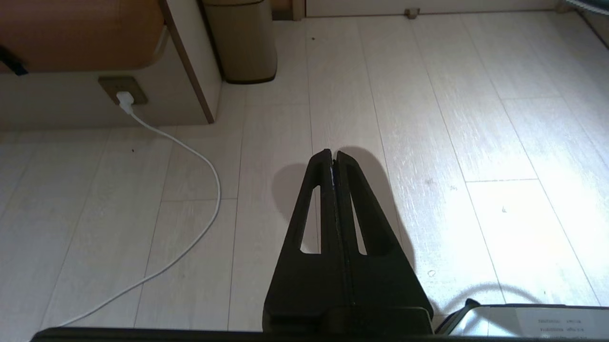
Query: How far is pixel (214, 97) to pixel (360, 86)? Give it in centimetres. Roughly is fine. Spell it out.
Result: forty-five centimetres
Query: ok so pixel (214, 97) and pixel (506, 15), which one is further away from the camera in this shot
Result: pixel (506, 15)
Query: Can you tell how far pixel (183, 112) is from the camera? Give it in centimetres. Roughly is fine. Spell it out.
Result: eighty-six centimetres
Query: Say which is more distant from the camera: pixel (360, 86) or pixel (407, 246).
Result: pixel (360, 86)
Query: Distance of pixel (493, 35) from camera < 260 centimetres? (yes/no)
Result: yes
